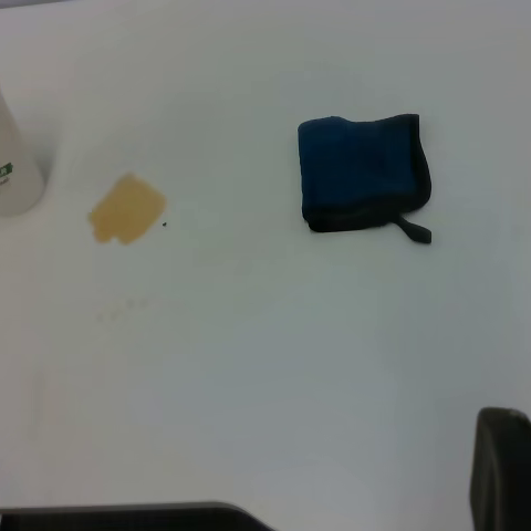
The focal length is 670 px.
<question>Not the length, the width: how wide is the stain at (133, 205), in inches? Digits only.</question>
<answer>3</answer>
